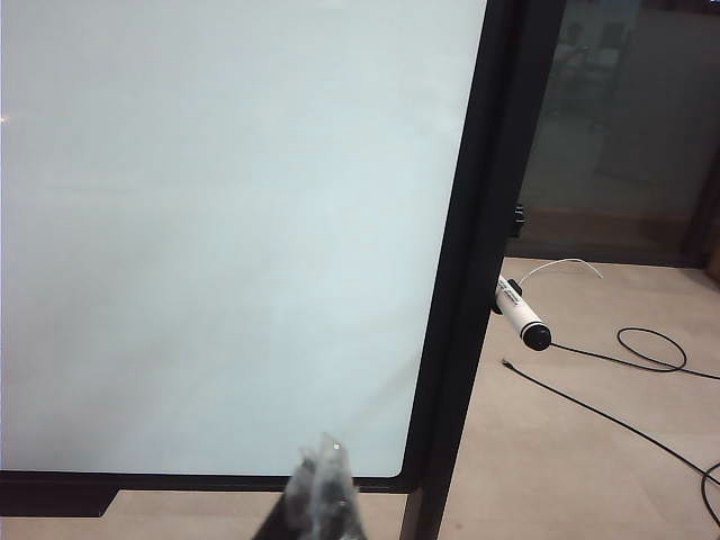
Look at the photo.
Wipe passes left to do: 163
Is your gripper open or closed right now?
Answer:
Your gripper looks closed, with its tips together at the bottom of the view.
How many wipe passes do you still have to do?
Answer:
You still have 163 wipe passes to do.
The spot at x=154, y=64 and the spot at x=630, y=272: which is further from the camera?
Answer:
The spot at x=630, y=272
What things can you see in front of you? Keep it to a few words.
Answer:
Black-framed white panel, white cylinder with black end, cables, floor, dark glass
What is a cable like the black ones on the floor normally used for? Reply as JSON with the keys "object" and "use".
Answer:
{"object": "black cable", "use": "carrying electrical power or data between devices"}
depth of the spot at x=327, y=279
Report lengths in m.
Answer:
0.320 metres
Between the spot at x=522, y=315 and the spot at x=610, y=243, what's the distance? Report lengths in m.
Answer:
2.575 metres
